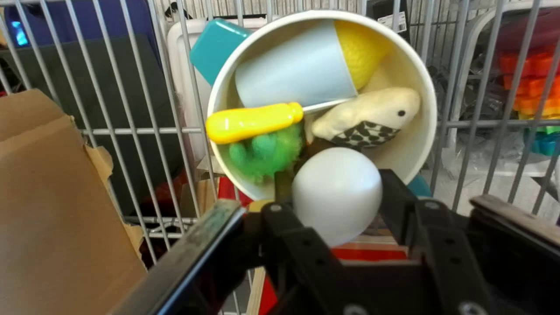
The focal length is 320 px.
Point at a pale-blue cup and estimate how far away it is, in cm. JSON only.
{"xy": [297, 66], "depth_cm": 17.5}
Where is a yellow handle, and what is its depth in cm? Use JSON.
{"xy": [254, 123], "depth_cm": 17.3}
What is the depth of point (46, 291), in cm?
26.0
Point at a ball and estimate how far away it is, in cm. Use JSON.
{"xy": [337, 195], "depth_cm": 14.6}
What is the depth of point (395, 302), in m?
0.082
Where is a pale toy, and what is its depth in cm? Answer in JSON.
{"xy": [372, 109], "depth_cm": 17.6}
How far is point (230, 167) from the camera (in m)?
0.191
